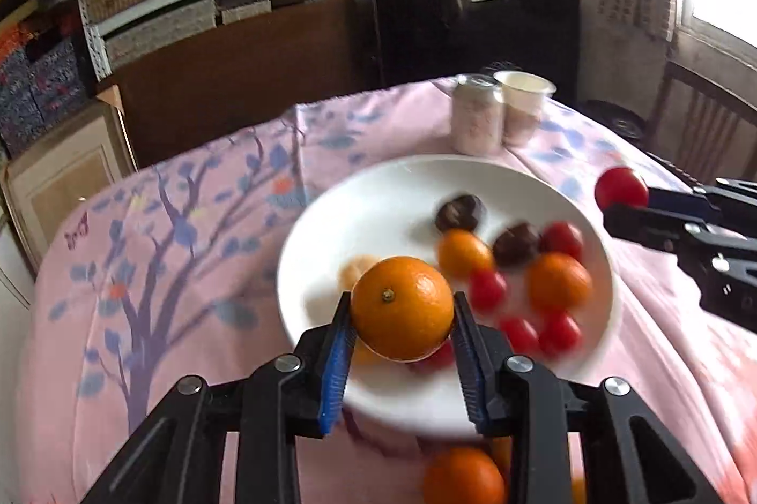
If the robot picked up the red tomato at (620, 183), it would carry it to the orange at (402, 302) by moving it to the left in the frame.
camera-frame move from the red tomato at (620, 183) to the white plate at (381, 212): 12.8 cm to the left, 1.1 cm down and 16.7 cm forward
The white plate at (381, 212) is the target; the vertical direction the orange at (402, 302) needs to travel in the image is up.
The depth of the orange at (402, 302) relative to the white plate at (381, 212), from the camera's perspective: closer.
